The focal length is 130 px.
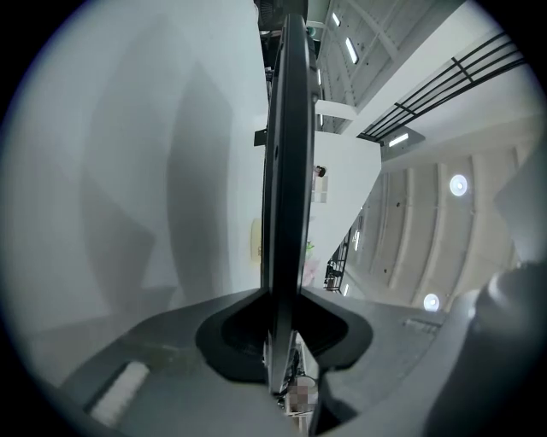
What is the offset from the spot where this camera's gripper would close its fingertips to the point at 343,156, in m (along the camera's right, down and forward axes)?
(1.664, -1.711, 2.745)

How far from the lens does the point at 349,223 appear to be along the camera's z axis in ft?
10.460

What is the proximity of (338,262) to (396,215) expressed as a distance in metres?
3.189

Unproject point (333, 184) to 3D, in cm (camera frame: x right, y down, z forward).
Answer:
(141.2, -92.7, 299.8)

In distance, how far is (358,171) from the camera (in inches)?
114.58

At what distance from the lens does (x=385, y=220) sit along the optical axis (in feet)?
15.862

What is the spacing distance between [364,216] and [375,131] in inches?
186.73

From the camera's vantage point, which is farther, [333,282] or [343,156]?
[333,282]

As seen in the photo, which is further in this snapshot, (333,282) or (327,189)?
(333,282)

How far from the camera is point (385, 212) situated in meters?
4.808

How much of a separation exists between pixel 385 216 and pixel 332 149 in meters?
4.325

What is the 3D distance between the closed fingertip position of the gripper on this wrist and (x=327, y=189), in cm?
325.4

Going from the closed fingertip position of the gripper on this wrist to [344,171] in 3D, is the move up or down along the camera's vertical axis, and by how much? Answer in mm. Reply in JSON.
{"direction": "up", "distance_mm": 1318}

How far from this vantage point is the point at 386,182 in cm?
472.2

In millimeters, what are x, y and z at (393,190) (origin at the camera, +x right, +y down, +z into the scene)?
(5012, -1345, 4360)

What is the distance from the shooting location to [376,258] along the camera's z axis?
5.050 meters

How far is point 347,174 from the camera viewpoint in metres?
2.938

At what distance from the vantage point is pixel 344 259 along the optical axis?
4.726 meters

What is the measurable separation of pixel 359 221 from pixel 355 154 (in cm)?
480.1

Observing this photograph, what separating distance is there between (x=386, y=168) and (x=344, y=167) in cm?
332.1

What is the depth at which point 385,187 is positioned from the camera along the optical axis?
190.13 inches

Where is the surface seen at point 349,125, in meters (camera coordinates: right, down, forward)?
(1.693, -2.285, 2.377)

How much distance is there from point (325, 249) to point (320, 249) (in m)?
0.123

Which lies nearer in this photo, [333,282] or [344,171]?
[344,171]
